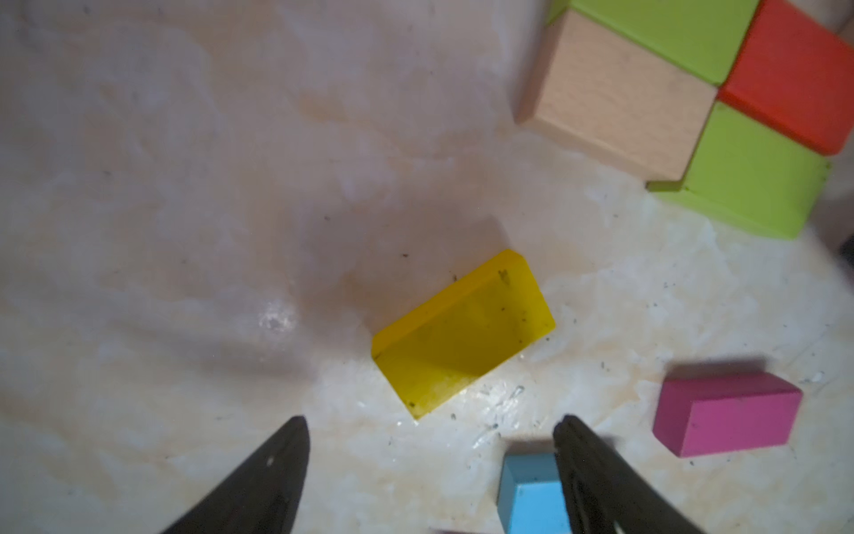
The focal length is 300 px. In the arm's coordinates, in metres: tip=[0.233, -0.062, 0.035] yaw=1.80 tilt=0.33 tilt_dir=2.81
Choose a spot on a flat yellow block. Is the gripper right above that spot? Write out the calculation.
Flat yellow block: at (461, 332)
Going straight down, the gripper lands at: (426, 408)
Error right in the picture ≈ 0.012 m
Error up in the picture ≈ 0.026 m
Picture right, in the arm's axes = (cos(yaw), sin(yaw)) = (cos(1.80), sin(1.80)) = (-0.227, 0.974)
Picture up, in the arm's axes = (-sin(yaw), cos(yaw)) = (-0.974, -0.227)
Move = error right × picture right + error up × picture up = 0.012 × (-0.227, 0.974) + 0.026 × (-0.974, -0.227) = (-0.028, 0.006) m
New position = tip + move = (0.233, -0.062) + (-0.028, 0.006) = (0.205, -0.056) m
Length of the move = √((-0.028)² + 0.006²) = 0.029 m
Lined up (within 0.02 m)? 0.029 ≥ 0.02, so no
